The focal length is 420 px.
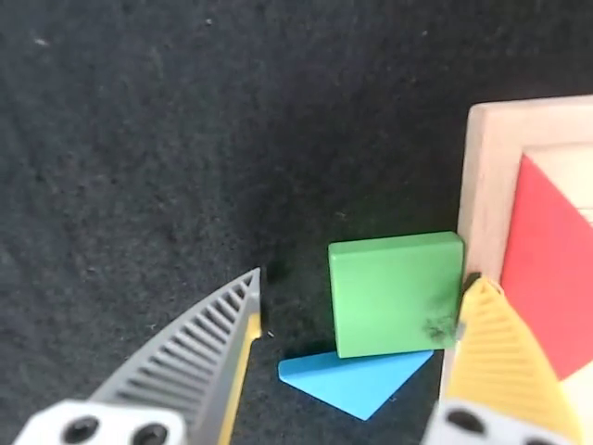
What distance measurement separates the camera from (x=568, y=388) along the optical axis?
0.132 meters

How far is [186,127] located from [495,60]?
0.072 metres

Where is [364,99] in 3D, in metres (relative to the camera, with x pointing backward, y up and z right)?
(-0.097, 0.027, 0.018)

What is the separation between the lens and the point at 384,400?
12.7cm

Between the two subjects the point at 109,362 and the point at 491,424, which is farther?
the point at 109,362

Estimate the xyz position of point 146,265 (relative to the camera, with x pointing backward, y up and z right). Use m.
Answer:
(-0.116, -0.013, -0.038)

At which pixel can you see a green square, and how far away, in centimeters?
(397, 293), 11.2 centimeters

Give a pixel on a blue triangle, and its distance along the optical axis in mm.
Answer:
[358,380], 123 mm

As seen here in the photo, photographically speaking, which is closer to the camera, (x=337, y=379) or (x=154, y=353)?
(x=154, y=353)

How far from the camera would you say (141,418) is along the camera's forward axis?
71mm

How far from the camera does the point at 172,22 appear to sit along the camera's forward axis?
0.297ft

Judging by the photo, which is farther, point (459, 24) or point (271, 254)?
point (271, 254)

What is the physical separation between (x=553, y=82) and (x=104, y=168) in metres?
0.107

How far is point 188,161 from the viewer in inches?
4.07

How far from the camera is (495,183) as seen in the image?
0.102m

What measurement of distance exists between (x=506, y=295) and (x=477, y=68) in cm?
6.1

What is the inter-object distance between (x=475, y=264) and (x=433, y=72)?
51 millimetres

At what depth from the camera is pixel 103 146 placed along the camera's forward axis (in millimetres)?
102

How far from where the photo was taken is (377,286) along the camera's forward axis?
0.111 metres
